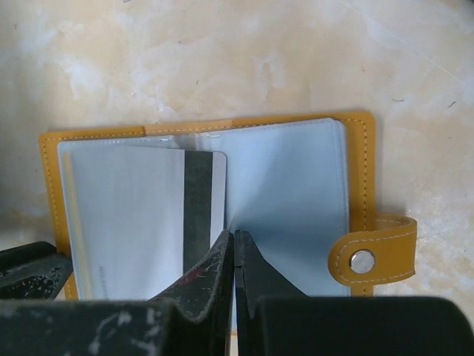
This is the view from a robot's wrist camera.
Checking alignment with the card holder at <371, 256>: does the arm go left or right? right
